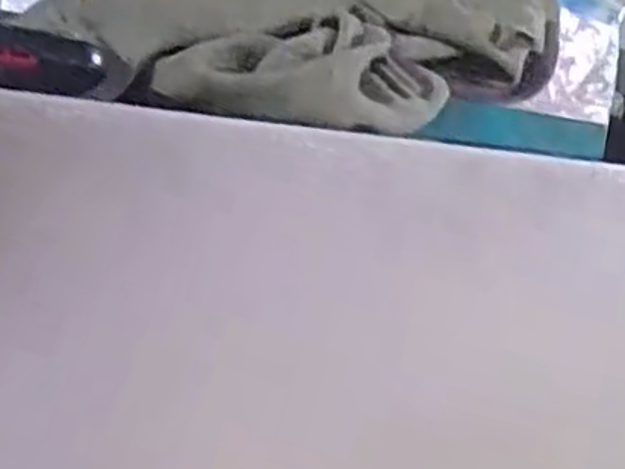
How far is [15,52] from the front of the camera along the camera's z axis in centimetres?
16.1

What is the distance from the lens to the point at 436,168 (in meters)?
0.186

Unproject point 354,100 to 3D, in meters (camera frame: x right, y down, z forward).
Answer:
(0.009, -0.027, 0.191)

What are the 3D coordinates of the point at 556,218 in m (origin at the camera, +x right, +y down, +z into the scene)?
(0.058, -0.004, 0.217)

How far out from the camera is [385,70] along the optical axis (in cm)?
21.7

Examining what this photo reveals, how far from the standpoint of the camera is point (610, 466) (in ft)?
0.847

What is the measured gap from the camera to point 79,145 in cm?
14.1

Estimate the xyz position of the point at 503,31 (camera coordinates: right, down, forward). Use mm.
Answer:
(52, -55, 246)

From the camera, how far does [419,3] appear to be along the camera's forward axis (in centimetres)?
24.3

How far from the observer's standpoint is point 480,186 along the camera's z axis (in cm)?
19.4

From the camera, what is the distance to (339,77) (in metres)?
0.189

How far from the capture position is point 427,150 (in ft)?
0.602
